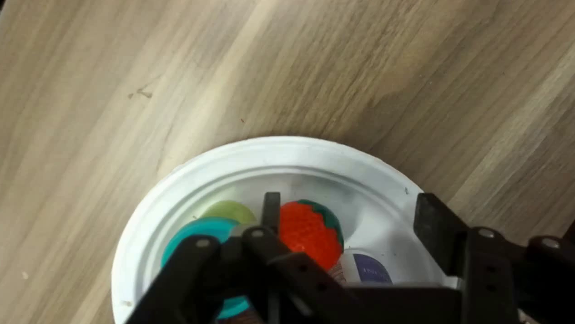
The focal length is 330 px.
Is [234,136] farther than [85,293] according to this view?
No

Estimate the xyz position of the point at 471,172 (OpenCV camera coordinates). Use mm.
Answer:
(111, 7, 202)

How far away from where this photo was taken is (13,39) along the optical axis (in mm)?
192

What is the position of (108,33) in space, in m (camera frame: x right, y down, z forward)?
(-0.101, -0.073, 0.190)

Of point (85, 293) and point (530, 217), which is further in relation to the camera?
point (85, 293)

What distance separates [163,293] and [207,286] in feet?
0.06

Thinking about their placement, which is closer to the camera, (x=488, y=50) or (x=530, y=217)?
(x=488, y=50)

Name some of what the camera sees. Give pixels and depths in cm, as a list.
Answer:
- plate (287, 148): 18.3 cm
- strawberry (310, 232): 17.5 cm

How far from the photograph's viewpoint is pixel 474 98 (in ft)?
0.63

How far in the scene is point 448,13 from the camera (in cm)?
18.2

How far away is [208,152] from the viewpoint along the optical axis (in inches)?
7.25

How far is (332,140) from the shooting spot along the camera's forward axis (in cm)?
20.0

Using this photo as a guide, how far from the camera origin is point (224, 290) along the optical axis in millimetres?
114

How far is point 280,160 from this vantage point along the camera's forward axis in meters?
0.19

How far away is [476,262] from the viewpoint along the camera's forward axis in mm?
96

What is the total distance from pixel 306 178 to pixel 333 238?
0.04m

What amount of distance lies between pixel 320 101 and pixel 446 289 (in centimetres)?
12.5

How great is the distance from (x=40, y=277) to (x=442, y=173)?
27.2 centimetres
